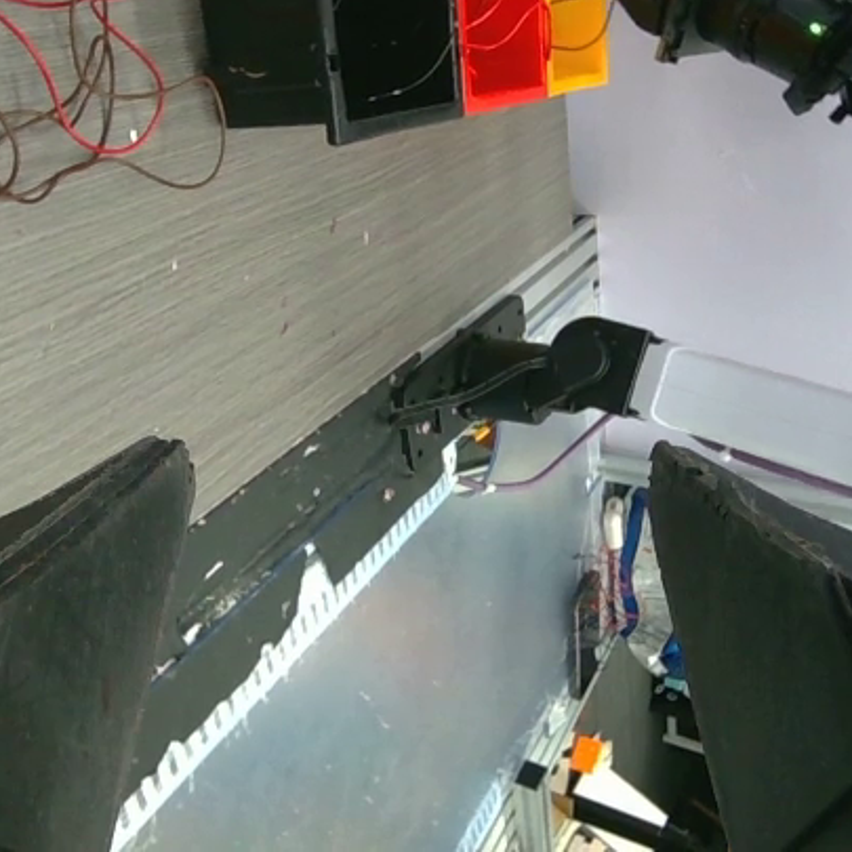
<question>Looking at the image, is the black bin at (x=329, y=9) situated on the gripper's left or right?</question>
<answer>left</answer>
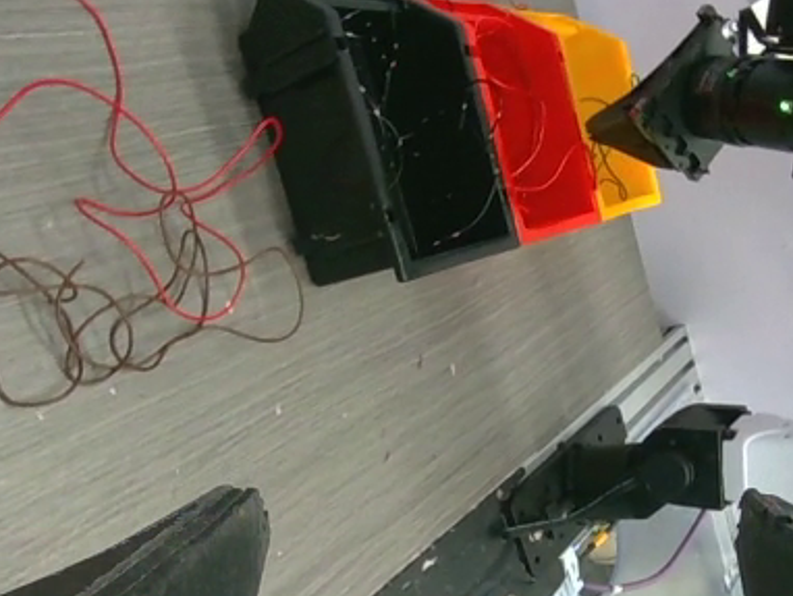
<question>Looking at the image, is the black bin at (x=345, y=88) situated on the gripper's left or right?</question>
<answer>left</answer>
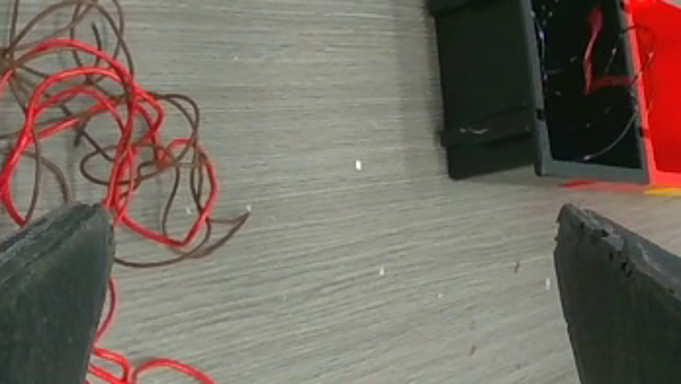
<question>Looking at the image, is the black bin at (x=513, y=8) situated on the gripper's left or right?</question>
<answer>right</answer>
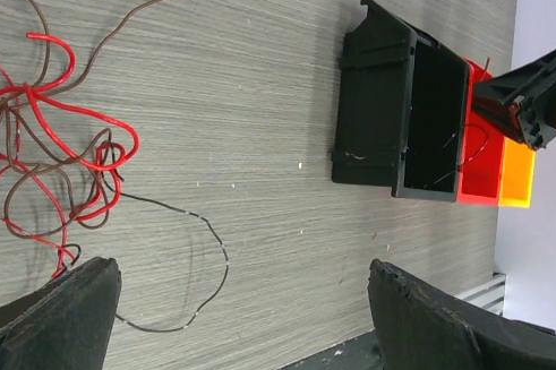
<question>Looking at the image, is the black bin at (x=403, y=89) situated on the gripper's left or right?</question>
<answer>right</answer>
